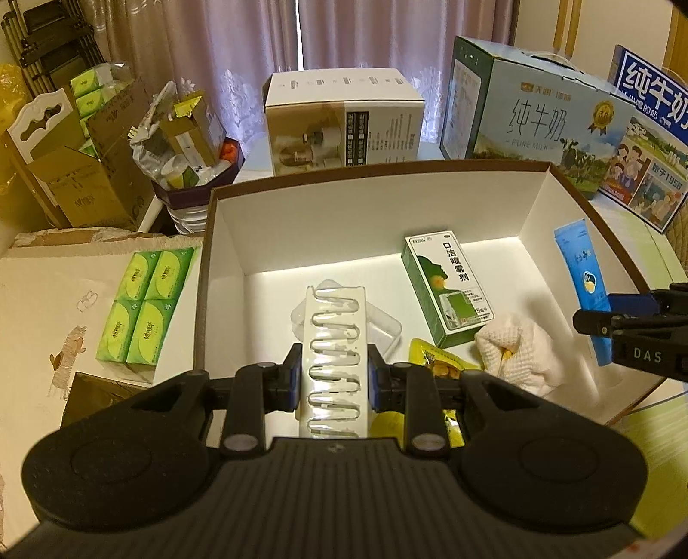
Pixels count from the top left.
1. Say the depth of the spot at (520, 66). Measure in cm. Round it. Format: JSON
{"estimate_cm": 26}
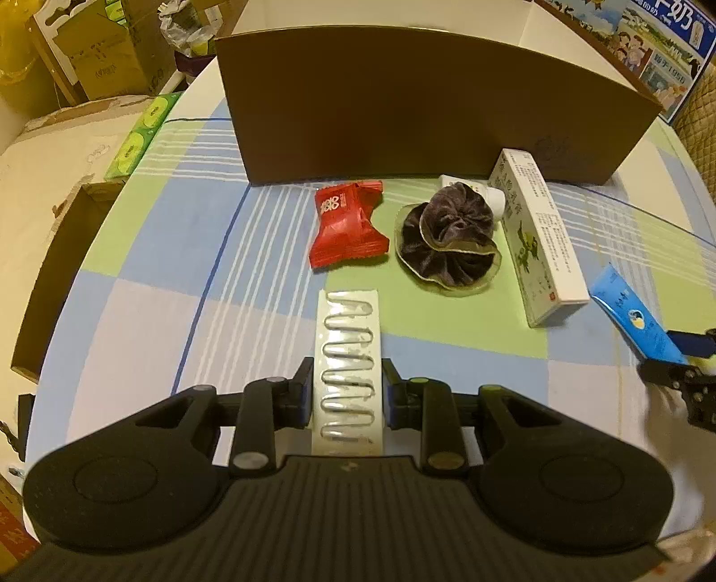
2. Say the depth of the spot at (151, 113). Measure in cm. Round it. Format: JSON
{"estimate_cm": 56}
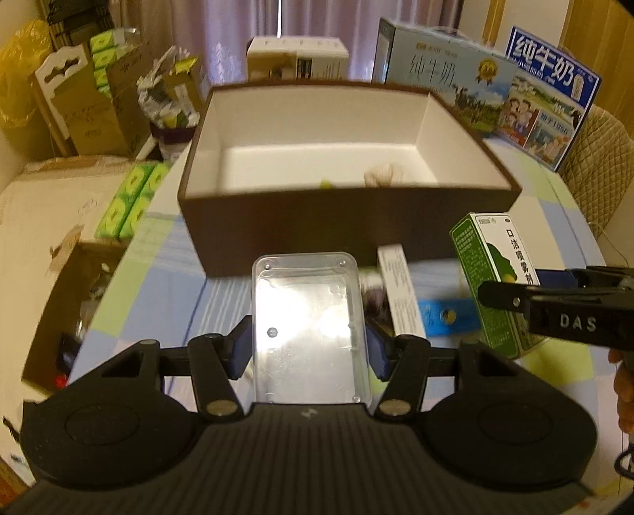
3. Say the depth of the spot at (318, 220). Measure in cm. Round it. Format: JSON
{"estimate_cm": 26}
